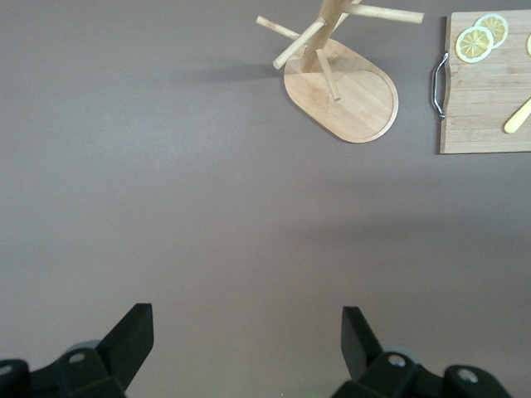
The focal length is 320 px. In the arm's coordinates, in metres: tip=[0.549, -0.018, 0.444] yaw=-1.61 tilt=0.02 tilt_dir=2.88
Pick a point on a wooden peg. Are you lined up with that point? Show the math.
Wooden peg: pixel (319, 22)
Spot straight below the gripper: (264, 208)
Error right in the picture ≈ 0.069 m
Error up in the picture ≈ 0.234 m
Picture right, in the arm's axes = (cos(yaw), sin(yaw)) = (cos(-1.61), sin(-1.61)) = (-0.039, -0.999)
Picture up, in the arm's axes = (-sin(yaw), cos(yaw)) = (0.999, -0.039)
Move = error right · picture right + error up · picture up = 0.069 · (-0.039, -0.999) + 0.234 · (0.999, -0.039) = (0.231, -0.078) m
Target = tip + move = (0.549, -0.018) + (0.231, -0.078) = (0.780, -0.096) m
Length of the move = √(0.231² + (-0.078)²) = 0.244 m
Lined up (within 0.02 m)? 0.244 ≥ 0.02, so no
